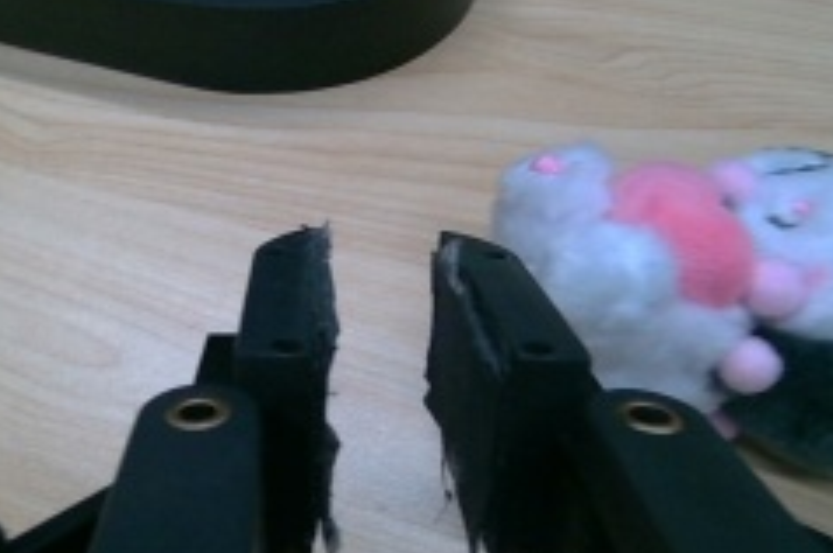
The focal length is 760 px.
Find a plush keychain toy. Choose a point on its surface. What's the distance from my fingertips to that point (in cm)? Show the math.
Where the fingertips would meet: pixel (377, 313), depth ≈ 11.2 cm
Plush keychain toy: pixel (789, 288), depth ≈ 12.9 cm
Ahead = object depth - fingertip depth = 12.9 - 11.2 = 1.7 cm
Right of the fingertips ≈ 7.2 cm
Down from the fingertips ≈ -0.3 cm
Total distance = √(ahead² + right² + down²) = √(1.7² + 7.2² + (-0.3)²) = 7.4 cm
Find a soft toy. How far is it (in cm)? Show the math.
Location: (635, 246)
Edges: (545, 151), (752, 389)
Size in pixels = √((752 - 545)² + (389 - 151)²) = 315 px
Physical size ≈ 5.6 cm
Distance = focal length × physical size / size in pixels = 760 × 5.6 / 315 = 13.5 cm
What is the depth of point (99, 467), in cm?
15.7
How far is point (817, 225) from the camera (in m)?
0.136
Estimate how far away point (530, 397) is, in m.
0.075
